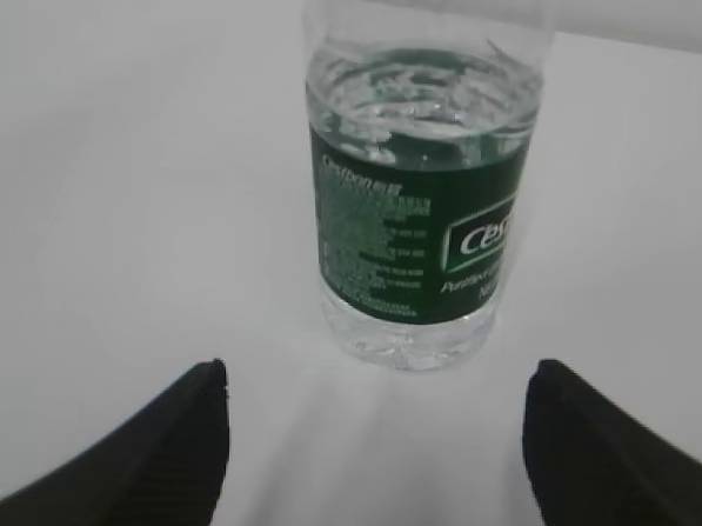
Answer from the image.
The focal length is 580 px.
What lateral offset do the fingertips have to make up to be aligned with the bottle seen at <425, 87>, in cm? right: 1.3 centimeters
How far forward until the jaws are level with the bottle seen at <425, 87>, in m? 0.037 meters
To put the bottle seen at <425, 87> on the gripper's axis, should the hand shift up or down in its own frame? up
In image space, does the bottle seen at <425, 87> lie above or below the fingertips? above
